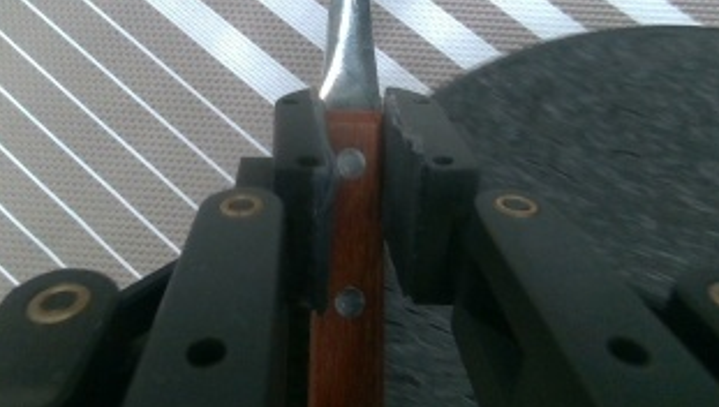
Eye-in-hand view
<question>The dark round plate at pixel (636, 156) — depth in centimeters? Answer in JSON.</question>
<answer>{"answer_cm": 13.5}</answer>
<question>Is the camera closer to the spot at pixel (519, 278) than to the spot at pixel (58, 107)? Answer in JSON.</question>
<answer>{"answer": true}</answer>
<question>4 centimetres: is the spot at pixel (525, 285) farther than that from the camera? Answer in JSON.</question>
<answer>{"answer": true}</answer>
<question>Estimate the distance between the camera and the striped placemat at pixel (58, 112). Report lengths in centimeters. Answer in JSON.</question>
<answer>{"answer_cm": 14.4}</answer>
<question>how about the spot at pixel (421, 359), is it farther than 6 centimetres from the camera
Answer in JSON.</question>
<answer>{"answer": true}</answer>
